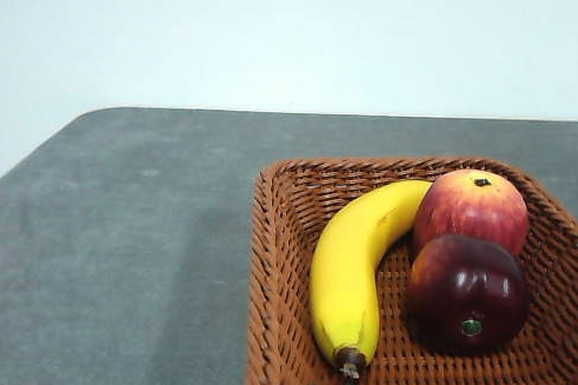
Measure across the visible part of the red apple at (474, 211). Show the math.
Real size ≈ 6.8 cm
Edges: (418, 208), (529, 214)
Size in the image = sqrt((529 - 418)^2 + (214 - 208)^2) = 111 px
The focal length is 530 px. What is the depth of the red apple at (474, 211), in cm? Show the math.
Depth = focal length * real size / size in the image = 530 * 6.8 / 111 = 32.5 cm
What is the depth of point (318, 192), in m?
0.40
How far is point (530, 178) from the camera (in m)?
0.38
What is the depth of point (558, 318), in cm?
30.6
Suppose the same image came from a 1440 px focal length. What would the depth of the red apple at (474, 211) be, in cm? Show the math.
Depth = focal length * real size / size in the image = 1440 * 6.8 / 111 = 88.2 cm
